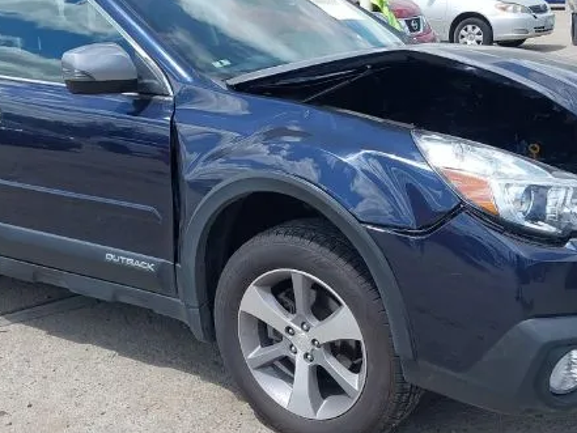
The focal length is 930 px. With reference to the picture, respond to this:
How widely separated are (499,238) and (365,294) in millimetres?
492

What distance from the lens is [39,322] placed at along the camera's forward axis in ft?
15.4

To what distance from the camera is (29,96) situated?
3.90m

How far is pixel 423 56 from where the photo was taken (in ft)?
12.2

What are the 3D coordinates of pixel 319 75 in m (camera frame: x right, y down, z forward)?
(0.12, -0.56, 3.70)

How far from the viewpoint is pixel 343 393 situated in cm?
339

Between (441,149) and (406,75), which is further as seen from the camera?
(406,75)

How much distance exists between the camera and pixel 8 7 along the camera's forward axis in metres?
4.11

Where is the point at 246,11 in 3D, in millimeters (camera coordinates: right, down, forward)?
(-186, -912, 4099)

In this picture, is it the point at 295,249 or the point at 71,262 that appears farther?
the point at 71,262

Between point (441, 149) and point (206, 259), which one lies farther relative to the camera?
point (206, 259)

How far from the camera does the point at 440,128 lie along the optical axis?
13.3ft

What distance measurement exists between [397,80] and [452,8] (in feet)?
42.0

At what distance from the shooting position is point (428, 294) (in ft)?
9.64

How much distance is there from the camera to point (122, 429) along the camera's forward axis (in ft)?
11.9

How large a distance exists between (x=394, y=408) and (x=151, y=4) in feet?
6.22

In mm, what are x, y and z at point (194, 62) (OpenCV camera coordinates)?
(-371, -608, 3634)

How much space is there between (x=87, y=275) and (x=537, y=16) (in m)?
13.9

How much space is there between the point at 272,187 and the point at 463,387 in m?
0.91

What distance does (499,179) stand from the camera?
291cm

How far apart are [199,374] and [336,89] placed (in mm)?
1369
